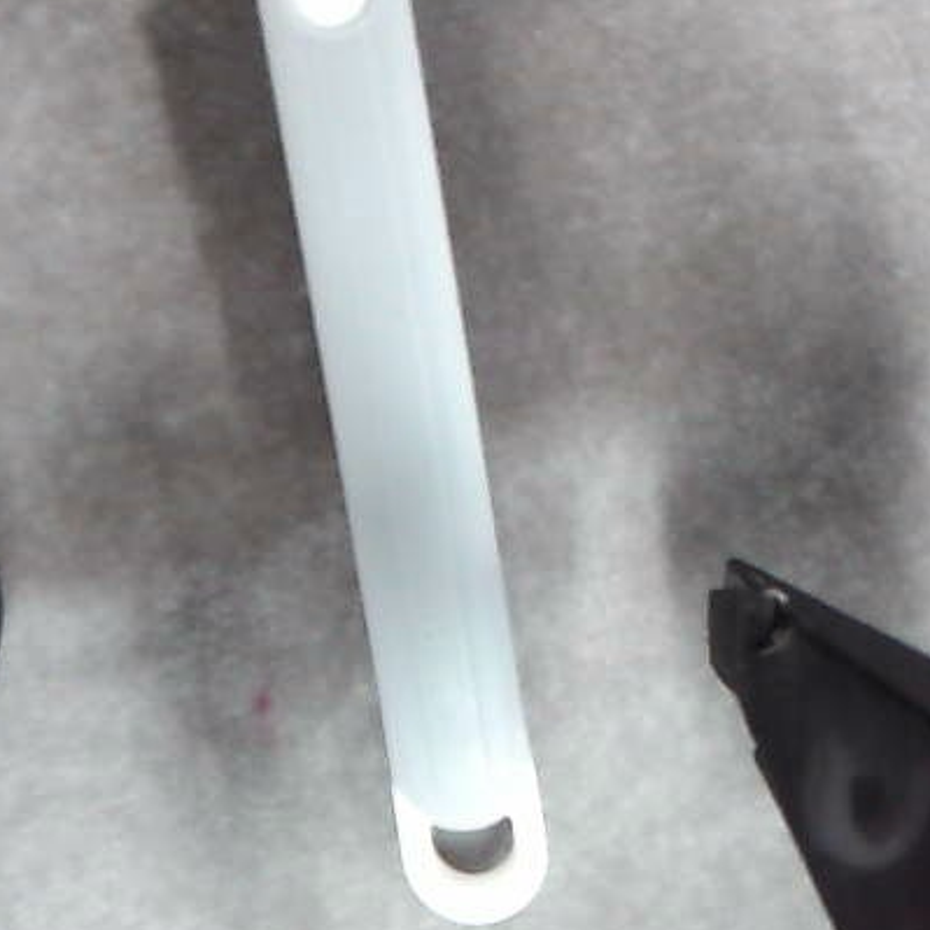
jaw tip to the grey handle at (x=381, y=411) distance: 2.6 centimetres.
